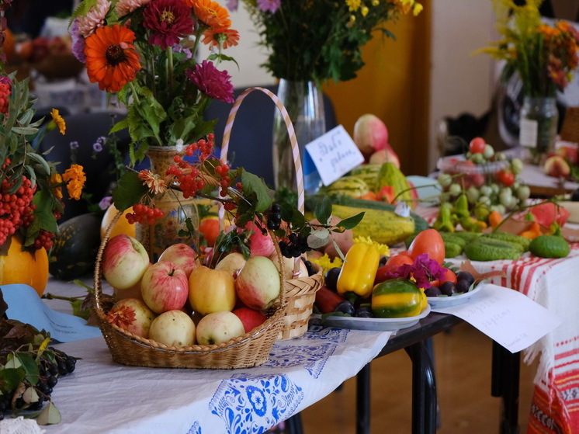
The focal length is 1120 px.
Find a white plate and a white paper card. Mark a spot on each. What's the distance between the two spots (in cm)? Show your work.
White plate: at (370, 321), depth ≈ 189.9 cm
White paper card: at (505, 316), depth ≈ 205.6 cm
Gap across the image ≈ 25.9 cm
Depth gap = 205.6 − 189.9 = 15.7 cm
Straight-line distance = √(gap across the image² + depth gap²) = √(25.9² + 15.7²) = 30.3 cm
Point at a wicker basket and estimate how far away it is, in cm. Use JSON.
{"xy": [295, 285], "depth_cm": 181.5}
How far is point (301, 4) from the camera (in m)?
2.686
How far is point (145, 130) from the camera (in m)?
1.973
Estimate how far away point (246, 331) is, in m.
1.761
